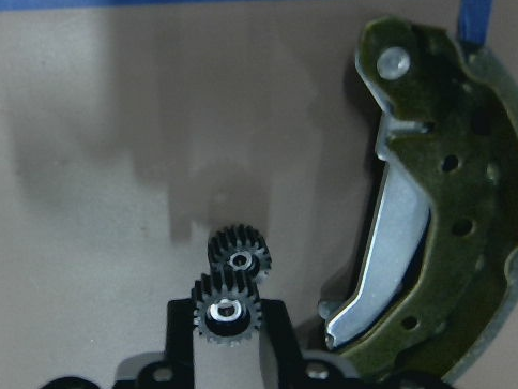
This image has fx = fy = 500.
Operator: How wide do my fingers need to spread to hold the small black gear at (228, 316) (millimetres)?
Robot: Around 20 mm.
